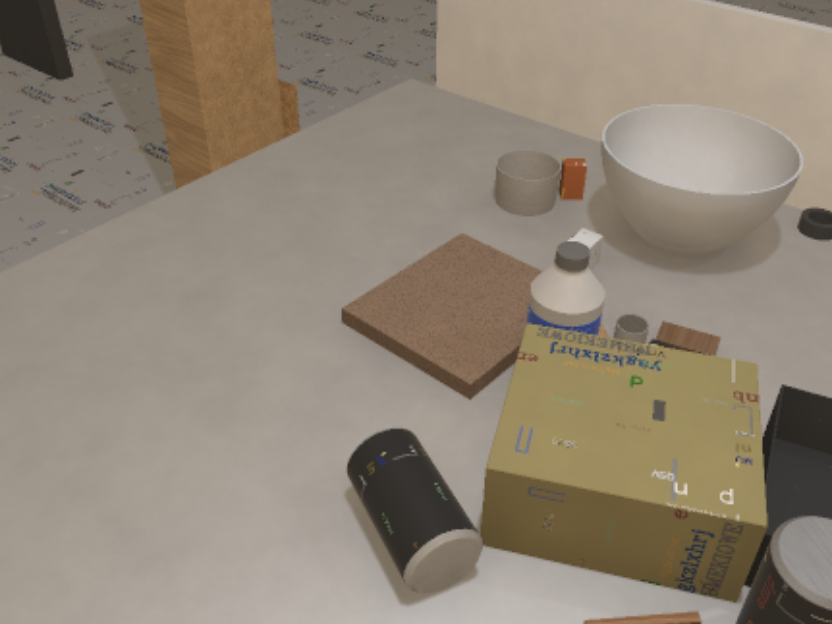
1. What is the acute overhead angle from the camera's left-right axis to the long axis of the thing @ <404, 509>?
65 deg
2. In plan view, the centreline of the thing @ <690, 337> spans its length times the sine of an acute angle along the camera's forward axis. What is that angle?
26 deg
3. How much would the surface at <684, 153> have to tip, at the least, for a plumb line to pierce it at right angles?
63 deg
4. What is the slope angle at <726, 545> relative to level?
90 deg
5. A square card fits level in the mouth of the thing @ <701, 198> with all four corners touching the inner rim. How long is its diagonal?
8.8 inches
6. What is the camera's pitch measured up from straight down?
52 deg
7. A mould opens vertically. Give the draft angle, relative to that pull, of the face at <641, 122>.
9 deg
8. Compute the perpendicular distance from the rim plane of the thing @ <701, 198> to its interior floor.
4.6 inches
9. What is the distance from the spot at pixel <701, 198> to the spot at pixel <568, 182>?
9.3 inches
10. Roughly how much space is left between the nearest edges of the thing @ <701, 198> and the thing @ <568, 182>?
1.6 inches
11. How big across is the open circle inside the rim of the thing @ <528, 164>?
3.2 inches
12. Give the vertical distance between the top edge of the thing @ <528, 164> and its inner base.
1.9 inches
